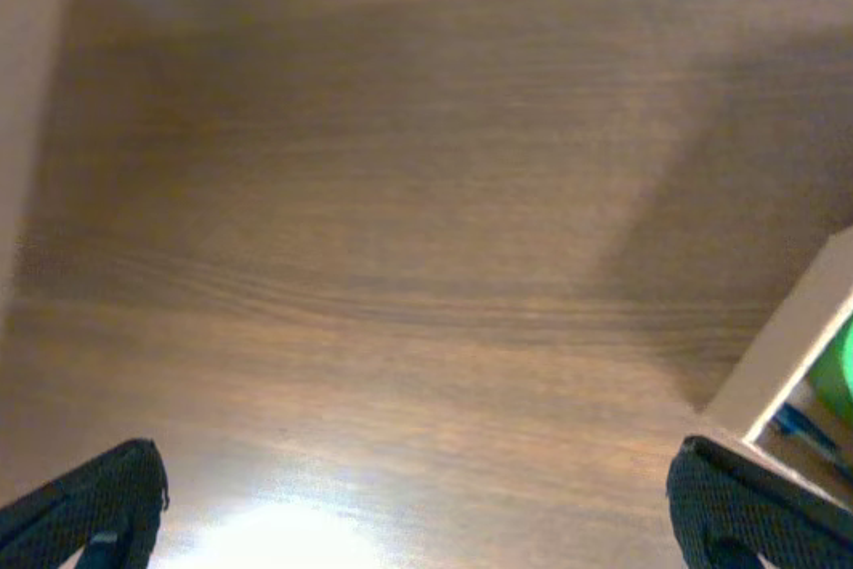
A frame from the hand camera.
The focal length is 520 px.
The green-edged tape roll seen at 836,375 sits 10.9 in from the gripper's fingertips.
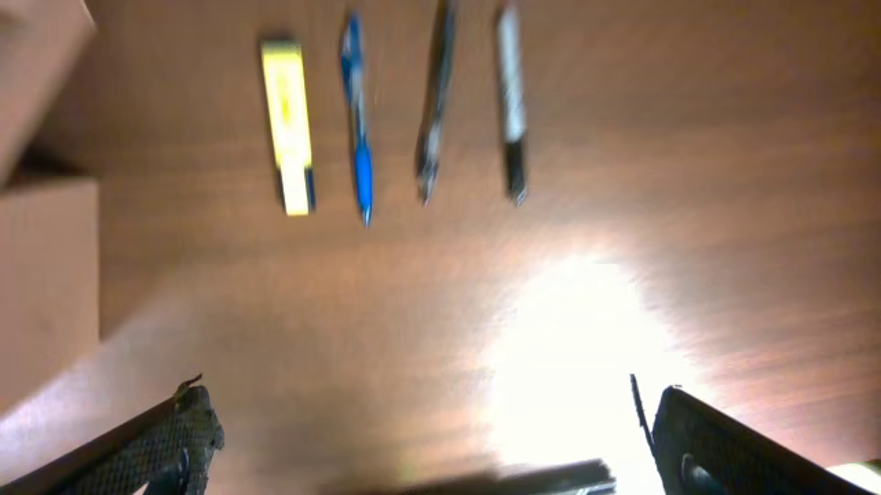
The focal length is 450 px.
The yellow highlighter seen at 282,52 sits 11.3 in from the gripper's fingertips.
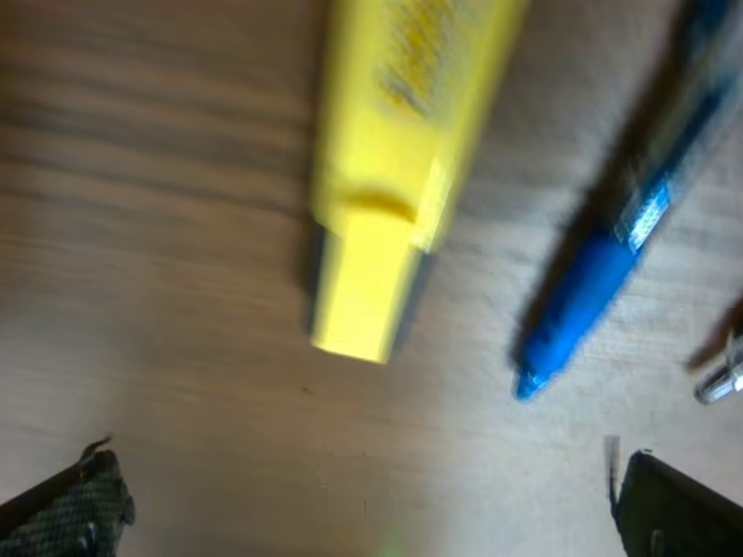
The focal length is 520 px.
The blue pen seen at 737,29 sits 3.8 in from the gripper's fingertips.
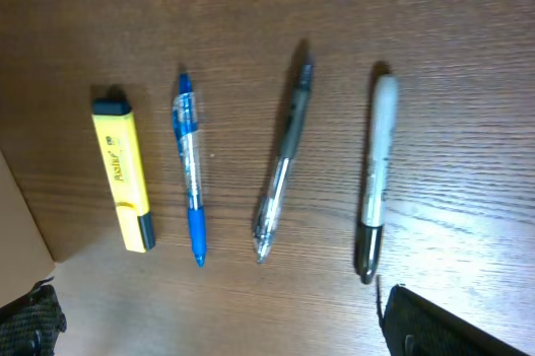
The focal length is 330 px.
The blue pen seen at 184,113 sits 5.1 in from the gripper's fingertips.
